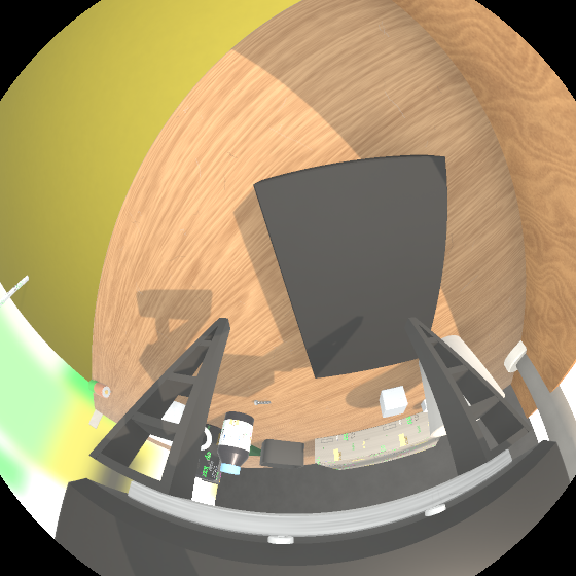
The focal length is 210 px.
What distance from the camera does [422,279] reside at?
11.8cm

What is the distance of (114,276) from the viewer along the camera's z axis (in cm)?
16.3

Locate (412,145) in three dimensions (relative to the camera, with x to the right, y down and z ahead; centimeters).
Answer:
(7.7, -8.8, 9.5)

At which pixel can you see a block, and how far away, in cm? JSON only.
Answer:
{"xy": [393, 401], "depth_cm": 22.3}

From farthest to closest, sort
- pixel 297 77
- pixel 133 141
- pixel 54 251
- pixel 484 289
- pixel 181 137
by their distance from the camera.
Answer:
pixel 54 251 → pixel 133 141 → pixel 484 289 → pixel 181 137 → pixel 297 77

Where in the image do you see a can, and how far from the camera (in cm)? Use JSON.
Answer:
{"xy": [209, 456], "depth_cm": 30.4}

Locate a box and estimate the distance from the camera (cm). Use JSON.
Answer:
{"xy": [359, 255], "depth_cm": 11.3}

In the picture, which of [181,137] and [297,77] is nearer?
[297,77]

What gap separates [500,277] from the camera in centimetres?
13.9

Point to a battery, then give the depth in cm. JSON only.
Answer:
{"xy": [99, 388], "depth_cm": 32.5}

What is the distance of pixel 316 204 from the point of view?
0.099m

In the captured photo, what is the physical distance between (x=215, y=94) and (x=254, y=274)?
0.419 feet

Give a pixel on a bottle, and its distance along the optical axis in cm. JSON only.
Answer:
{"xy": [235, 441], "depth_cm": 25.7}

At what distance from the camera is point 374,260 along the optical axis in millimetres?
114

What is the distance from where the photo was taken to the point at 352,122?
9.3cm

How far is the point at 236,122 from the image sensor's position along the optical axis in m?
0.096

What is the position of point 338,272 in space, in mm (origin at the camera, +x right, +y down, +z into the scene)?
(29, -9, 119)

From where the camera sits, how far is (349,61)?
6.9 centimetres

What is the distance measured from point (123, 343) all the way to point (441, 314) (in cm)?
37.9

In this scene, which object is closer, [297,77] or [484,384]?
[484,384]

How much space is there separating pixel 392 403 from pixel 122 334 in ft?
1.171

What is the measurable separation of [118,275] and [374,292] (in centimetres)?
22.2

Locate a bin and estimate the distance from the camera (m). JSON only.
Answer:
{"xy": [282, 454], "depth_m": 0.360}
